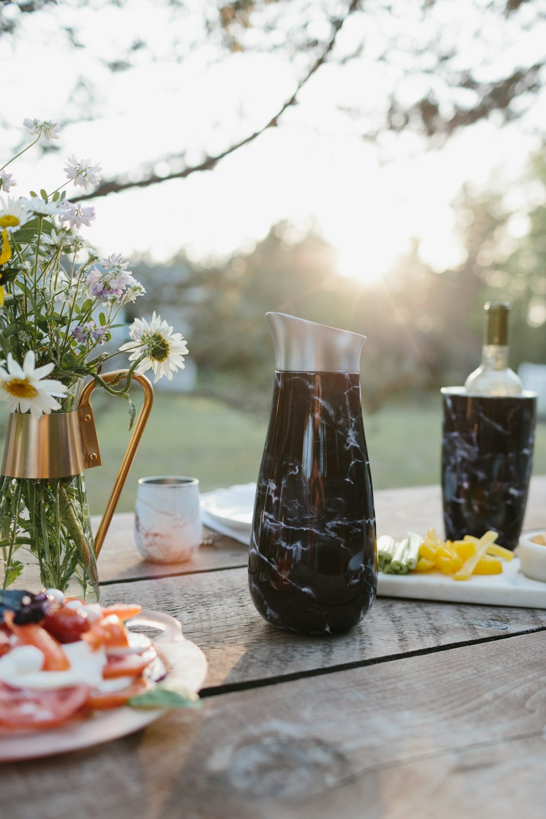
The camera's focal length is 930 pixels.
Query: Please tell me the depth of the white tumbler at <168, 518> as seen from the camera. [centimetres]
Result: 107 cm
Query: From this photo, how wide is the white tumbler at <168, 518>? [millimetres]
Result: 77 mm
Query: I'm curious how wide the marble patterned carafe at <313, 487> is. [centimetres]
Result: 10 cm
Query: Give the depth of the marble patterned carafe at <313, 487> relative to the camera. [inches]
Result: 33 in
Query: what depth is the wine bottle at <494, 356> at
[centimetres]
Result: 113 cm
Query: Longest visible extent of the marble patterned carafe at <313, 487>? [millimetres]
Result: 278 mm
